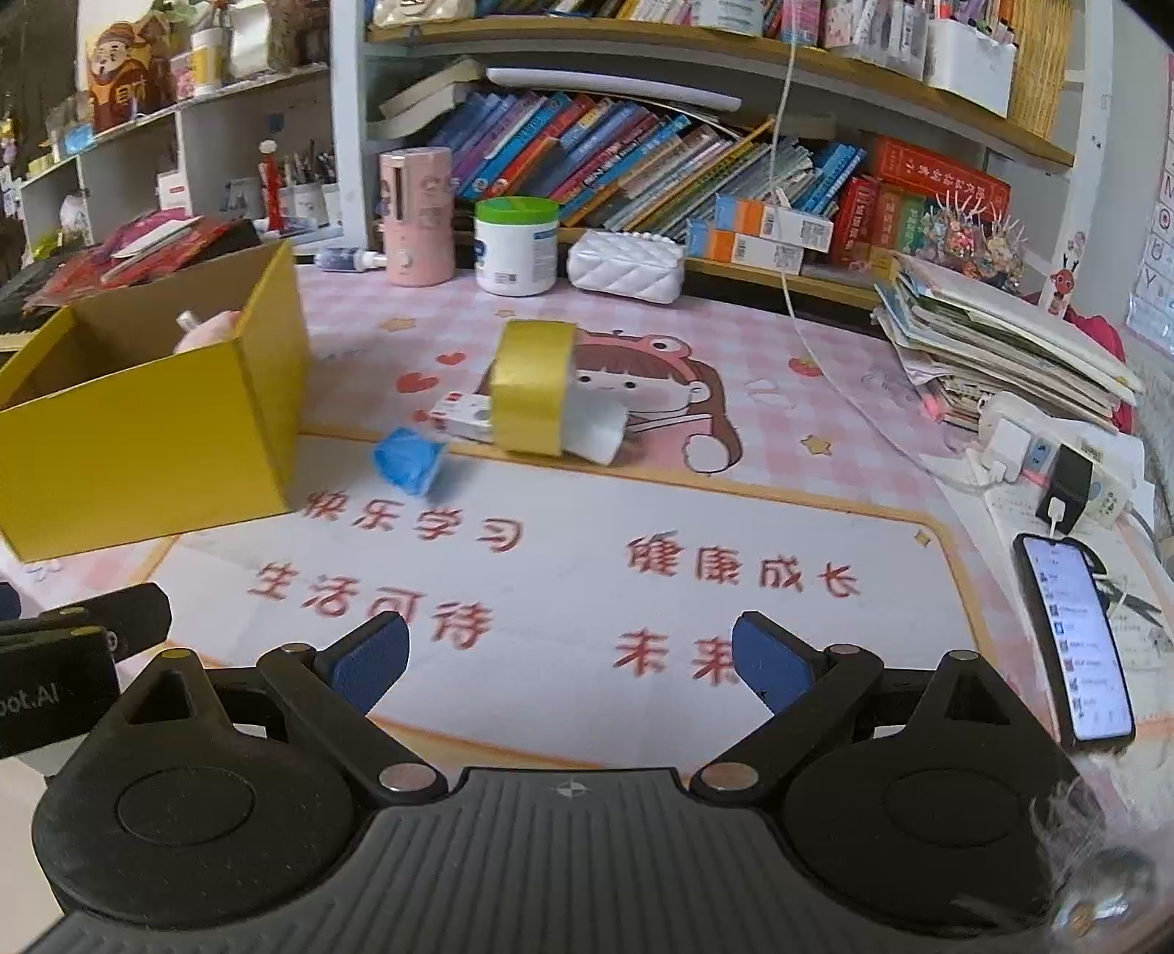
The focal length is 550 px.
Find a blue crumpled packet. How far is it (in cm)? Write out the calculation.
Position in the image: (406, 460)
Endpoints: (394, 487), (418, 432)
Size in pixels = √((418 − 394)² + (487 − 432)²) = 60 px
Physical size ≈ 3.7 cm
Distance from the camera = focal length × physical size / size in pixels = 550 × 3.7 / 60 = 33.9 cm
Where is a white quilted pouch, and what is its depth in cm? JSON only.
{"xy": [627, 263], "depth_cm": 54.9}
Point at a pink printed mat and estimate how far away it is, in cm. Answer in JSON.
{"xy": [660, 514], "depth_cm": 32.6}
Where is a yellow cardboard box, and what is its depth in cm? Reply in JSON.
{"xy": [146, 433], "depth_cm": 23.7}
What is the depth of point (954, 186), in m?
0.517
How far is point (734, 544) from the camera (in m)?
0.310
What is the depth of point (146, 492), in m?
0.258
